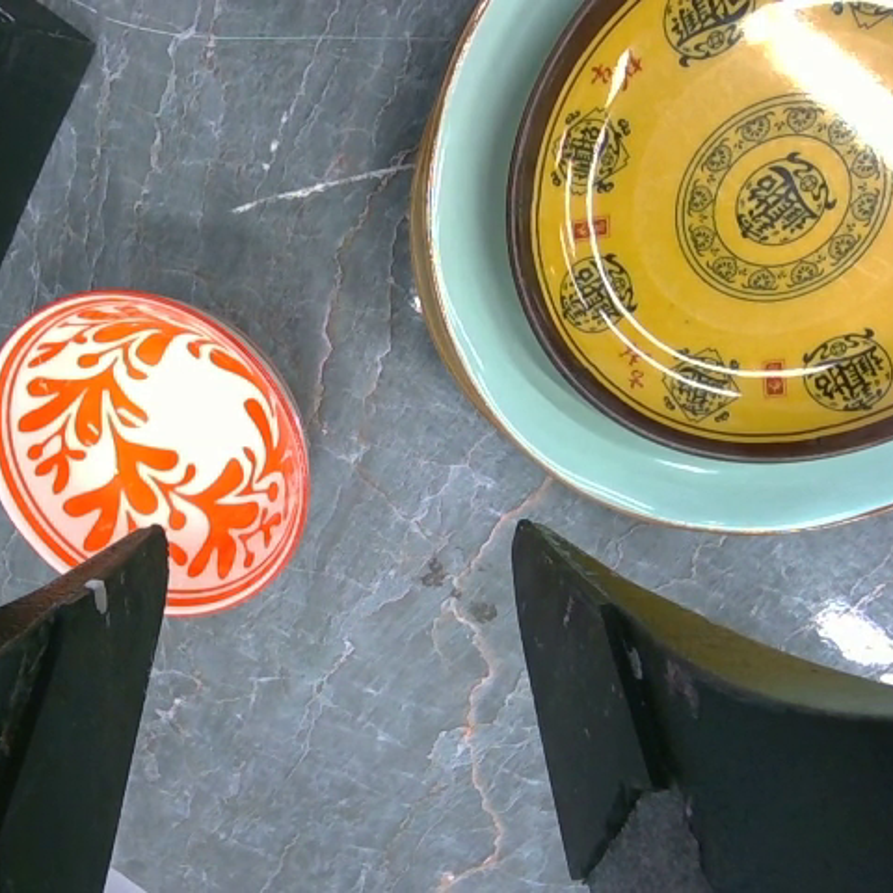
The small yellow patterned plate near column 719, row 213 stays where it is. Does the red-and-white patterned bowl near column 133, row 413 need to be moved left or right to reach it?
right
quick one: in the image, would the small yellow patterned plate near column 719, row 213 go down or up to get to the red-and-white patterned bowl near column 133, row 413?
down
